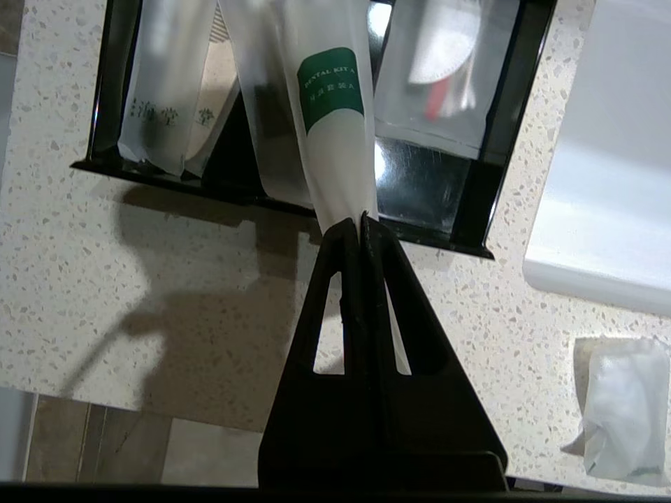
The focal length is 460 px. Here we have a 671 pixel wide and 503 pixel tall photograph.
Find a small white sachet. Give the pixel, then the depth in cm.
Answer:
(624, 405), 28.0 cm

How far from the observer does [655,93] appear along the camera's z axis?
386 millimetres

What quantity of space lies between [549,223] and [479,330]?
0.375 feet

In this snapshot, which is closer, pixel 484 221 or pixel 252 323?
pixel 484 221

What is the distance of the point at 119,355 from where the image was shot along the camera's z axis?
275mm

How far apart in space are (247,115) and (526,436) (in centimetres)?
26.9

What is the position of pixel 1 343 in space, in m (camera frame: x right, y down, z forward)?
(-0.204, 0.056, 0.268)

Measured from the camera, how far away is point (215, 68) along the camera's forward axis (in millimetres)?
237

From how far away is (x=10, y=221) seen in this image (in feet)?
0.849

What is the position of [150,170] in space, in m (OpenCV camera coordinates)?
(-0.097, -0.042, 0.234)

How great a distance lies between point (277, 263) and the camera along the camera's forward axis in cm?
27.4

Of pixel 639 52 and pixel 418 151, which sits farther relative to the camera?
pixel 639 52

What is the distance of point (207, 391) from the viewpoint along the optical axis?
0.925 ft

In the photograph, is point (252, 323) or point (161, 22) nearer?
point (161, 22)

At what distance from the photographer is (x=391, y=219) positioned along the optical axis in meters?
0.266

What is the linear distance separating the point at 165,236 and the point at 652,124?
39.5 cm

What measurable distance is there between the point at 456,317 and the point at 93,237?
0.739 feet

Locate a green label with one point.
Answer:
[331,105]

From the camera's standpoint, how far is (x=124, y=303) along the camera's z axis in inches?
10.66
